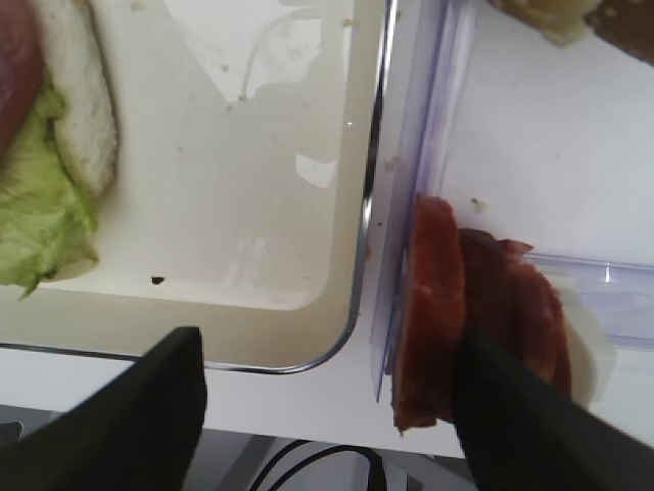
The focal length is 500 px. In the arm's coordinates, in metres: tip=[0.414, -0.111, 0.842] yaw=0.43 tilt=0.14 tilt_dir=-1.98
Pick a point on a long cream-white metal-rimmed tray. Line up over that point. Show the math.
Long cream-white metal-rimmed tray: pixel (243, 97)
Spot straight below the gripper: (348, 234)
Gap right in the image ≈ -0.036 m
Gap up in the image ≈ 0.047 m
Image right, in the arm's axes = (cos(yaw), sin(yaw)) = (cos(0.43), sin(0.43)) = (0.909, 0.417)
Image up, in the arm's axes = (-sin(yaw), cos(yaw)) = (-0.417, 0.909)
Move = gap right × image right + gap up × image up = -0.036 × (0.909, 0.417) + 0.047 × (-0.417, 0.909) = (-0.052, 0.028) m
Target = tip + move = (0.414, -0.111) + (-0.052, 0.028) = (0.362, -0.083) m
Distance to move = √((-0.052)² + 0.028²) = 0.059 m
Already lined up (within 0.02 m)? 0.059 ≥ 0.02, so no
